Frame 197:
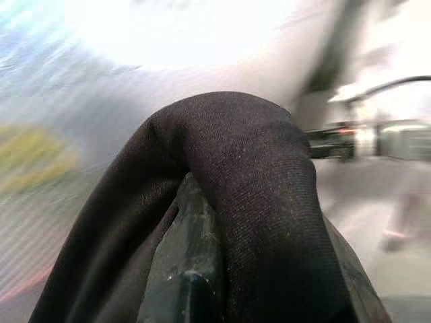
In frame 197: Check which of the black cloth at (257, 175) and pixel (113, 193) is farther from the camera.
pixel (113, 193)
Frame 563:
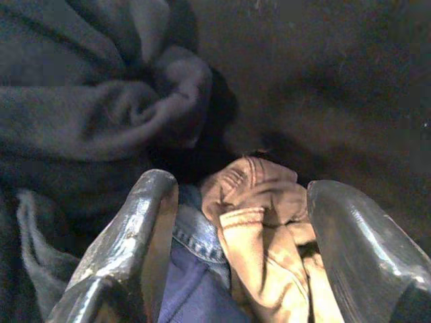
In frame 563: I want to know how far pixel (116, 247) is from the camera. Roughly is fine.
around 6 centimeters
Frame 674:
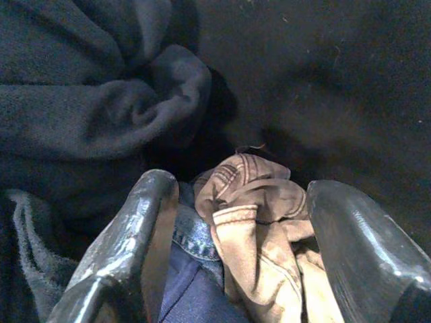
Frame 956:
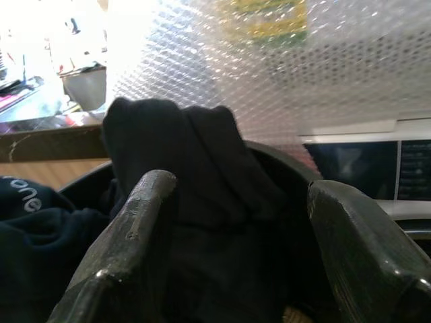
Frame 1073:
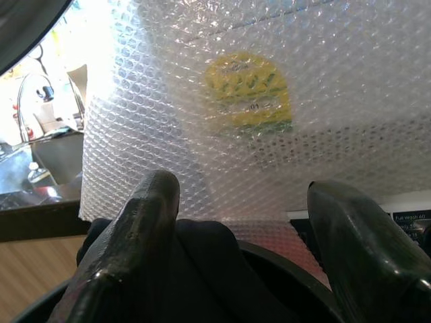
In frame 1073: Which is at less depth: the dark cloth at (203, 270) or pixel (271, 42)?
the dark cloth at (203, 270)
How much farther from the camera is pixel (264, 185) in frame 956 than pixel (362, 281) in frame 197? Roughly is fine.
15 centimeters
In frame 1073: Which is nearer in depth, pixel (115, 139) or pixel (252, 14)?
pixel (252, 14)
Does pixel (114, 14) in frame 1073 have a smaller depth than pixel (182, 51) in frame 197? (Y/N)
Y
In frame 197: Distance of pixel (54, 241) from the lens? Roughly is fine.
around 26 centimeters
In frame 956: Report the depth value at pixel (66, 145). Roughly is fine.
around 64 centimeters
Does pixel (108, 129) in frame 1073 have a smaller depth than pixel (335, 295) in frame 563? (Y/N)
N
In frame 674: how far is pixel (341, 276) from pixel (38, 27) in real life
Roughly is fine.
around 14 centimeters
